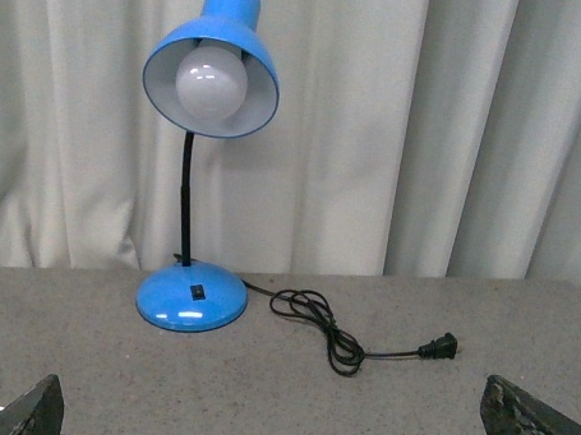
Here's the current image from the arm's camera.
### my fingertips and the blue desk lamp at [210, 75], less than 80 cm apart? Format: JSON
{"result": true}

